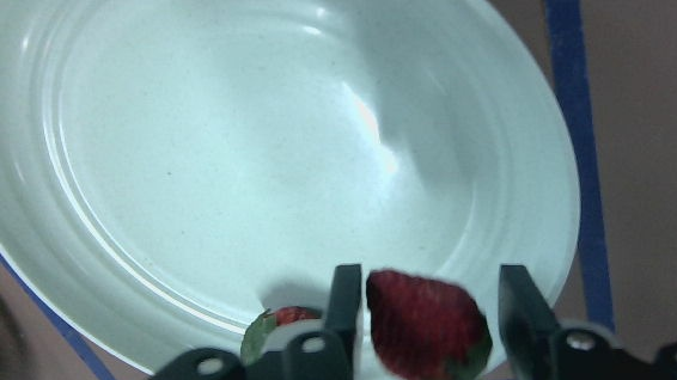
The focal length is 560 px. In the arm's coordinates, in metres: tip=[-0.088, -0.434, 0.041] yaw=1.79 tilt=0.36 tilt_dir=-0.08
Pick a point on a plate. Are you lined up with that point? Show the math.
Plate: at (258, 96)
Spot straight below the gripper: (432, 296)
Error right in the picture ≈ -0.057 m
Error up in the picture ≈ 0.043 m
Picture right, in the arm's axes = (cos(yaw), sin(yaw)) = (cos(1.79), sin(1.79)) = (-0.217, 0.976)
Picture up, in the arm's axes = (-sin(yaw), cos(yaw)) = (-0.976, -0.217)
Move = error right * picture right + error up * picture up = -0.057 * (-0.217, 0.976) + 0.043 * (-0.976, -0.217) = (-0.030, -0.065) m
Target = tip + move = (-0.088, -0.434) + (-0.030, -0.065) = (-0.118, -0.499) m
Length of the move = sqrt((-0.030)^2 + (-0.065)^2) = 0.072 m
Lined up (within 0.02 m)? 0.072 >= 0.02, so no
